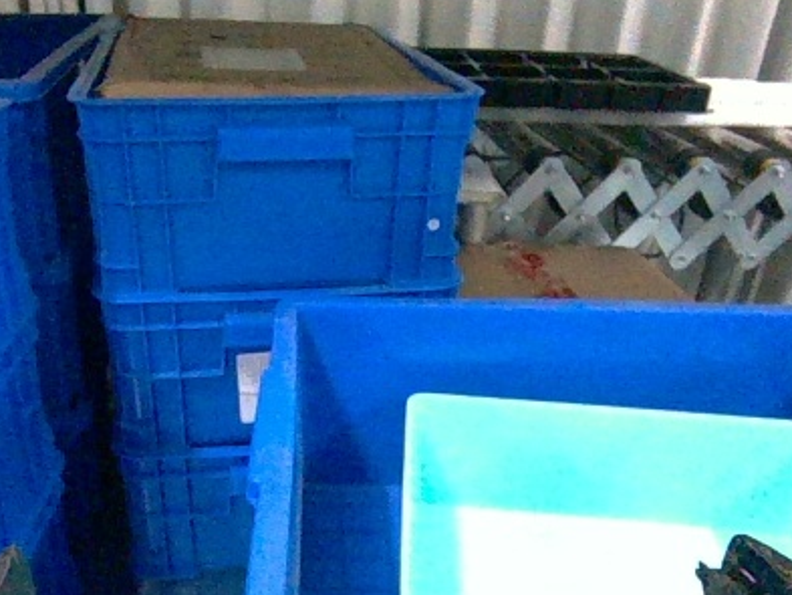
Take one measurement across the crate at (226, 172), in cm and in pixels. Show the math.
Physical size ≈ 30.0 cm
Opposite edges: (88, 171), (461, 176)
Size in the image = √((461 − 88)² + (176 − 171)²) = 373 px
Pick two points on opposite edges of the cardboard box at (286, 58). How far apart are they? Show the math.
Physical size ≈ 28.3 cm
Opposite edges: (111, 58), (406, 58)
Size in the image = 406 − 111 = 295 px
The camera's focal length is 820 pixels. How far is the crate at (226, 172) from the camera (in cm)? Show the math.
Distance = focal length × physical size ÷ size in the image = 820 × 30.0 ÷ 373 = 66.0 cm
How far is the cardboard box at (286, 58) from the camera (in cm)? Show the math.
Distance = focal length × physical size ÷ size in the image = 820 × 28.3 ÷ 295 = 78.7 cm
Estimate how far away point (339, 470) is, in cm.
69.2
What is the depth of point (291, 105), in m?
0.623
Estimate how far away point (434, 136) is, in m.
0.657
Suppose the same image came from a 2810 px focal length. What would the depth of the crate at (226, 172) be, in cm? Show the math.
Distance = focal length × physical size ÷ size in the image = 2810 × 30.0 ÷ 373 = 226.0 cm
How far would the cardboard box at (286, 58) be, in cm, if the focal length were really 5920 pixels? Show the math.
Distance = focal length × physical size ÷ size in the image = 5920 × 28.3 ÷ 295 = 567.9 cm
